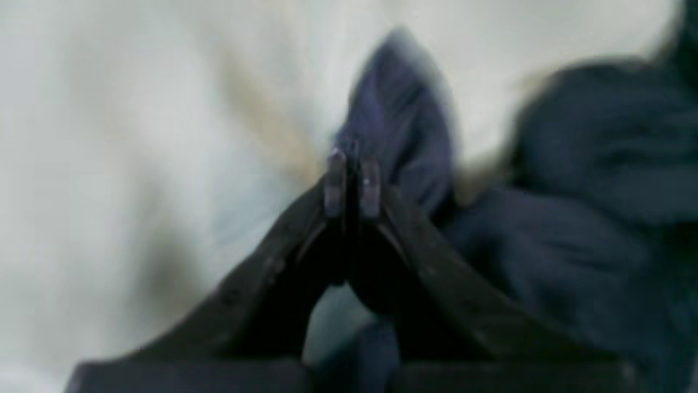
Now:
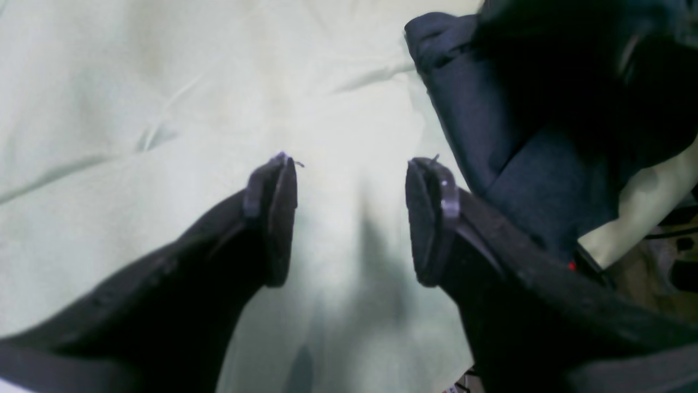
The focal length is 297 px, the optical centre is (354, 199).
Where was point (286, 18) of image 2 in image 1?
[239, 181]
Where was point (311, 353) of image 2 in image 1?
out of view
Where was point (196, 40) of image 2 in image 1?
[101, 273]
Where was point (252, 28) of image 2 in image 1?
[188, 219]
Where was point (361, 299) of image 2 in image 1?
out of view
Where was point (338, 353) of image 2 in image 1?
out of view
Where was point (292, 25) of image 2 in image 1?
[253, 193]
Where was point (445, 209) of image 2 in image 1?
moved
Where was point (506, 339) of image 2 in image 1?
on the gripper
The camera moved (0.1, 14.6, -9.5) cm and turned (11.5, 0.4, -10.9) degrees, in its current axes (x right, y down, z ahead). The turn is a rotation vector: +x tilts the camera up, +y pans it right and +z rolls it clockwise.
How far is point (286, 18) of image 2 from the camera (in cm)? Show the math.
Same point in image 1: (239, 181)
Lens distortion: small
Without the rotation = (239, 181) rotated by (-11.5, -0.4, 10.9) degrees = (236, 219)
Parallax in y = 219 - 18 = 201 px
Pixels from centre = 219 - 199 = 20 px
Depth = (focal length · move down - pixels from centre · move ahead) / parallax = (297 · 14.6 - 20 · (-9.5)) / 201 = (4336.2 - (-190)) / 201 = 4526.2 / 201 = 22.5 cm
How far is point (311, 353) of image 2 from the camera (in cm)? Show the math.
Same point in image 1: out of view, so can't triangulate
Estimated depth ≈ 18.0 cm
